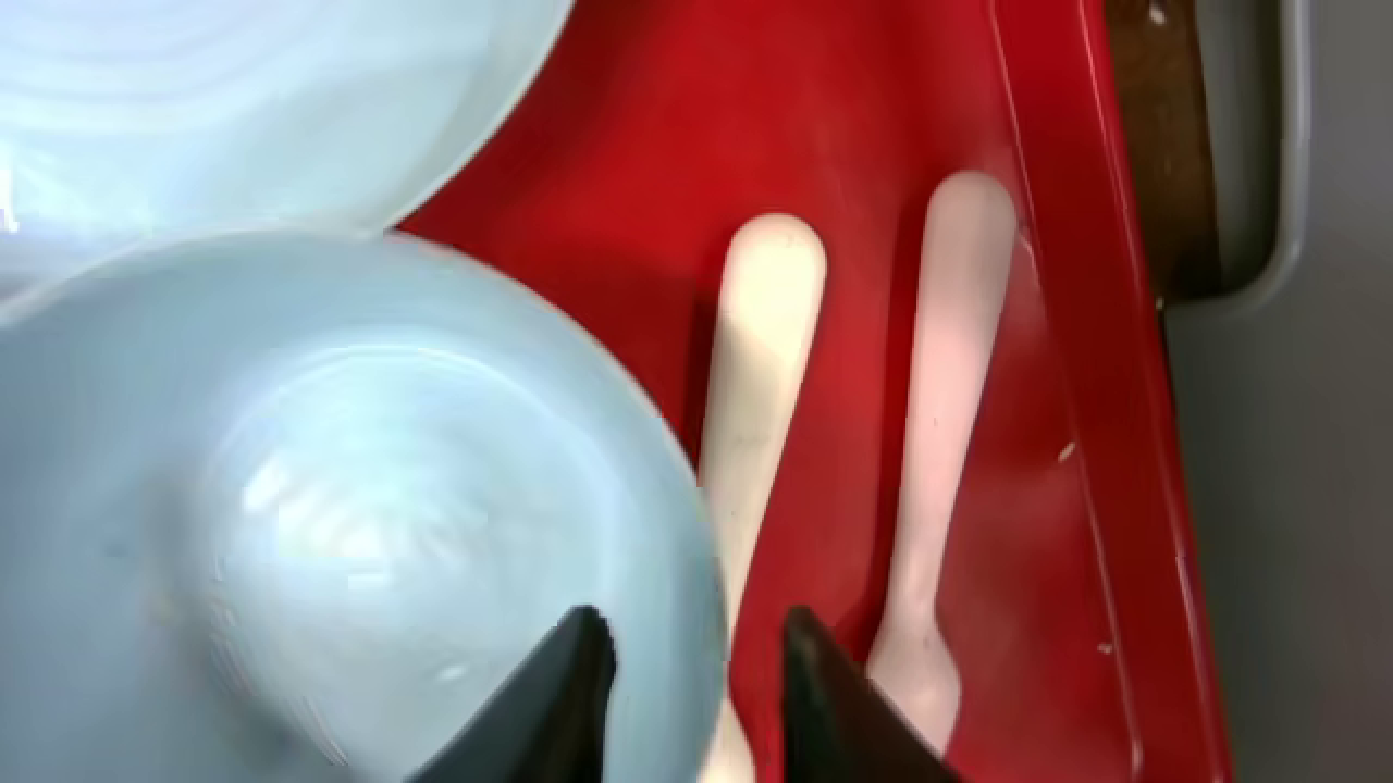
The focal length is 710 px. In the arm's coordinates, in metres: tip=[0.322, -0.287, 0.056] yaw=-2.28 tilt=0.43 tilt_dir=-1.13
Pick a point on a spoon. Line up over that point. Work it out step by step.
Spoon: pixel (760, 373)
Spot straight below the gripper: (661, 571)
Offset right in the image ≈ 0.025 m
Offset up in the image ≈ 0.034 m
Image right, in the arm's axes = (cos(yaw), sin(yaw)) = (cos(-2.28), sin(-2.28)) = (-0.651, -0.759)
Image up, in the arm's axes = (-sin(yaw), cos(yaw)) = (0.759, -0.651)
Move = offset right × image right + offset up × image up = 0.025 × (-0.651, -0.759) + 0.034 × (0.759, -0.651) = (0.010, -0.041) m
Goal = tip + move = (0.322, -0.287) + (0.010, -0.041) = (0.332, -0.328) m
Distance to move = √(0.010² + (-0.041)²) = 0.042 m
Lined up before the move (within 0.02 m)? 0.042 ≥ 0.02, so no
